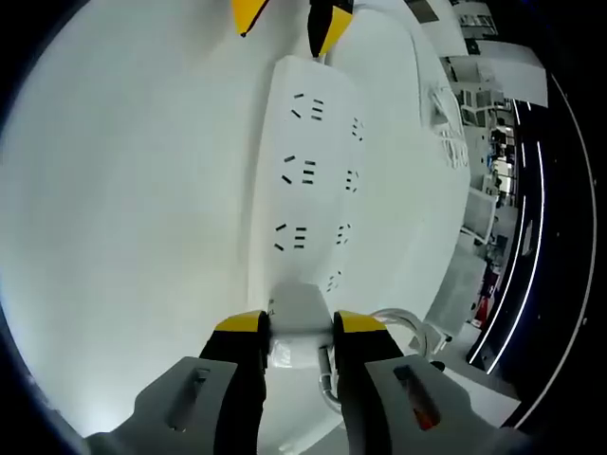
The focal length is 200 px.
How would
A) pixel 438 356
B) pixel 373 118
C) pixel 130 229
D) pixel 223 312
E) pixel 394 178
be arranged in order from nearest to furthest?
pixel 130 229, pixel 223 312, pixel 373 118, pixel 394 178, pixel 438 356

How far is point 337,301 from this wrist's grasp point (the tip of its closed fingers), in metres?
0.127

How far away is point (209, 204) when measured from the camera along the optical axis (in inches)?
5.02

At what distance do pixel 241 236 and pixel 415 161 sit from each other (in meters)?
0.291

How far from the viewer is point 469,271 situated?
75.3cm

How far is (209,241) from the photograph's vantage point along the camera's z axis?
13.4 cm

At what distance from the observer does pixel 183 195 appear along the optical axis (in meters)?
0.115

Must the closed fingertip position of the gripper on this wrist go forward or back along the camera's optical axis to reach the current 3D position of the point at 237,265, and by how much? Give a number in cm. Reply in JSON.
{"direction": "forward", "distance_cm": 2.6}

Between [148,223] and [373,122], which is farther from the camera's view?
[373,122]

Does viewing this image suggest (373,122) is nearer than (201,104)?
No

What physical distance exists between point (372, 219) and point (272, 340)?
0.637 ft

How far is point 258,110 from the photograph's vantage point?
0.420 feet

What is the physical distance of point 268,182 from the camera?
0.414ft

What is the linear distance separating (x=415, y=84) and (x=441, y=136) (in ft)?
0.437

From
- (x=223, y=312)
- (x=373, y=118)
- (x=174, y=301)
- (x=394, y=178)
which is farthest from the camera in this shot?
(x=394, y=178)

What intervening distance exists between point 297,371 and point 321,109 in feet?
1.094

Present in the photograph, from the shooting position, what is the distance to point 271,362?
3.83 inches

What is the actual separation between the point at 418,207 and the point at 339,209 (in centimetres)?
25.1

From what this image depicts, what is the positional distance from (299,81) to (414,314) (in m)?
0.701

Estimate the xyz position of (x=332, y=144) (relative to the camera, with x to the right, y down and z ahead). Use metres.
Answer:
(0.021, -0.058, 0.133)

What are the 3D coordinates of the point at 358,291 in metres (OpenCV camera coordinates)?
(0.079, 0.092, 0.266)

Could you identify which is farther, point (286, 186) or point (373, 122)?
point (373, 122)

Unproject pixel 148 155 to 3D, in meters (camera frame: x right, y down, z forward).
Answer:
(-0.096, -0.044, 0.092)

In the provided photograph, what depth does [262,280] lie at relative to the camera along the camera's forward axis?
14.5 cm

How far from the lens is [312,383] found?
0.298 metres

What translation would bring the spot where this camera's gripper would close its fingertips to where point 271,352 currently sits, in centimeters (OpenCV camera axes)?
(-2.8, 1.3, -3.4)

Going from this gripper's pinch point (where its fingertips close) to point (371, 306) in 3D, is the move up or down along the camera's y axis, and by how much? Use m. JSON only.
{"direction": "down", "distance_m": 0.082}
